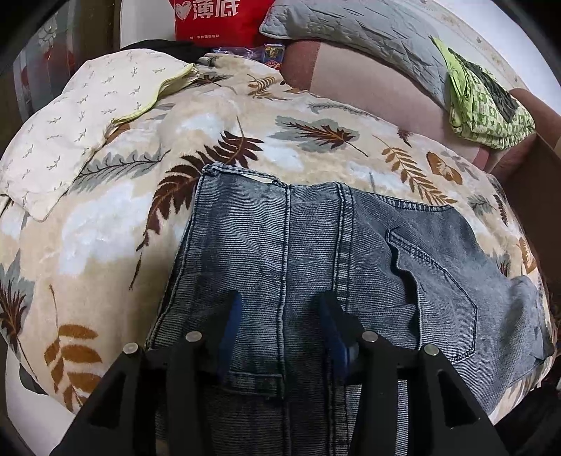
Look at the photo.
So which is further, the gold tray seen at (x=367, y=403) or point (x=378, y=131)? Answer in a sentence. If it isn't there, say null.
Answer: null
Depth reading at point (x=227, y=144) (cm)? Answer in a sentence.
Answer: Measured from the camera, point (x=227, y=144) is 24.2 cm away.
